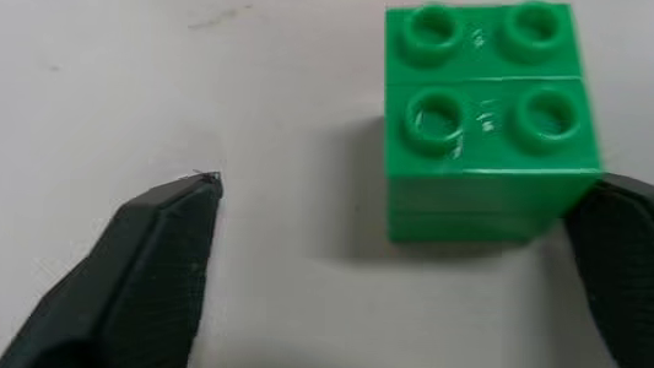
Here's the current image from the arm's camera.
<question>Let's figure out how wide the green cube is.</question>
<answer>32 mm</answer>
